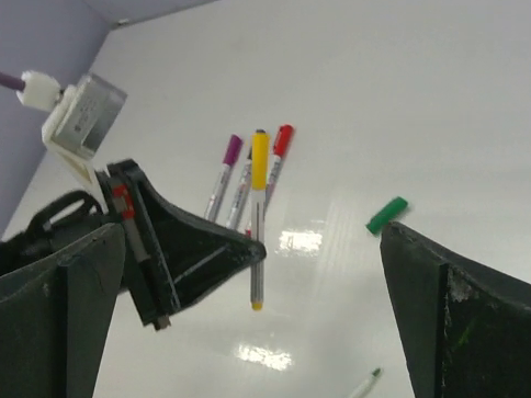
Query: How far in front of the end effector tip, along its axis, is the yellow-capped pen at (261, 139), in inches? Digits only.
Result: 5.2
Query: how much to nudge the hand left or right for the yellow-capped pen at (261, 139)
Measure in inches.
Result: right: 0.2
